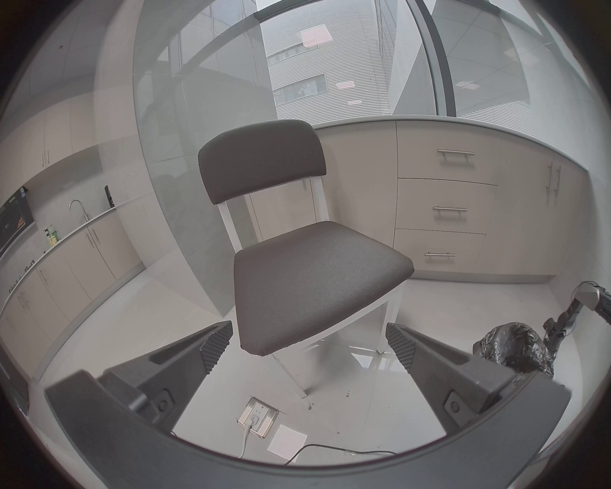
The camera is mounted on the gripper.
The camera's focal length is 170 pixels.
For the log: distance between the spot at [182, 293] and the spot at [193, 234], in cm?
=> Approx. 60.3 cm.
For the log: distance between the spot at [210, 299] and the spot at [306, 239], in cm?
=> Approx. 60.2 cm.
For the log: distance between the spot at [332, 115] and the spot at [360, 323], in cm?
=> Approx. 134.0 cm.
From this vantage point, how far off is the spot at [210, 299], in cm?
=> Approx. 72.5 cm.
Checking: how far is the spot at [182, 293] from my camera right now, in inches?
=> Approx. 37.1 in.
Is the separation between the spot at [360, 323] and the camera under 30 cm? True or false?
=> False.
